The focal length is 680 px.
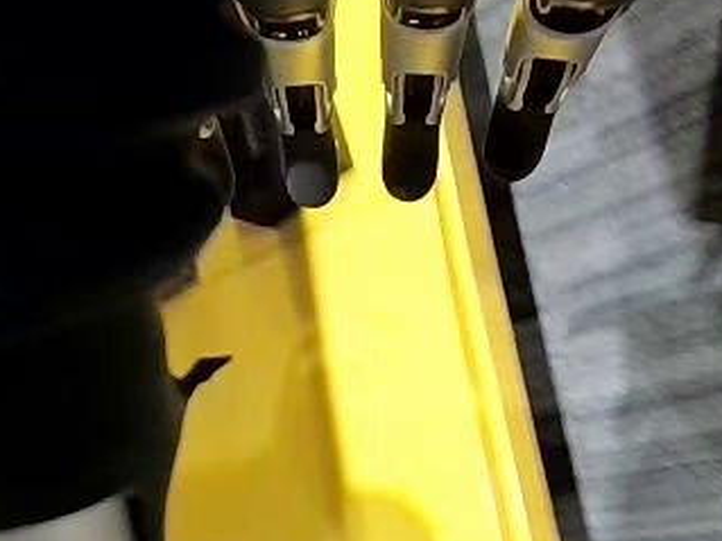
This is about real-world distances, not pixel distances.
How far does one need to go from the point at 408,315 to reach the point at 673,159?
27.4 centimetres

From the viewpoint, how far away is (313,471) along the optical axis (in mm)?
472

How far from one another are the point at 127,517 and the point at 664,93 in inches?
23.46

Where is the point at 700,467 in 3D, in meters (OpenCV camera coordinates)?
(0.276, 0.160, 0.547)

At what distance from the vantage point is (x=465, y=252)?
51.9cm

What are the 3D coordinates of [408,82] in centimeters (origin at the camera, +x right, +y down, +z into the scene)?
(1.0, -3.9, 14.4)

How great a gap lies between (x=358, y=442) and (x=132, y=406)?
0.412 metres

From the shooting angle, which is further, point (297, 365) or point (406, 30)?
point (297, 365)

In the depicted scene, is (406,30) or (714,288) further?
(714,288)

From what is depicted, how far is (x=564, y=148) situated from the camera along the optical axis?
620mm

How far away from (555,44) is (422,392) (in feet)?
1.181

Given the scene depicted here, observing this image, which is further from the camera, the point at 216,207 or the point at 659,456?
the point at 659,456

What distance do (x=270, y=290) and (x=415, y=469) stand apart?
0.165 m

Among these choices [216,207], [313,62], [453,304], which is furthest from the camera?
[453,304]

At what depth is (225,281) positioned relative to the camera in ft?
1.720

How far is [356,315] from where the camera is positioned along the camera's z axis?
1.569ft

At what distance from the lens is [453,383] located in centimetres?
45.3

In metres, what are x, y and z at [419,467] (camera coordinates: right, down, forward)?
(0.039, 0.132, 0.452)

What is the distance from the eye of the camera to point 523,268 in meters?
0.650

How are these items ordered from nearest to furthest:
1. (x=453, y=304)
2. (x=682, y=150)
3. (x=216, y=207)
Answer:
1. (x=216, y=207)
2. (x=453, y=304)
3. (x=682, y=150)

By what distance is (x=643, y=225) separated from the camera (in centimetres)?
57.8

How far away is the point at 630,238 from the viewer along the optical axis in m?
0.585

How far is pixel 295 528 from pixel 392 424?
10.3 centimetres
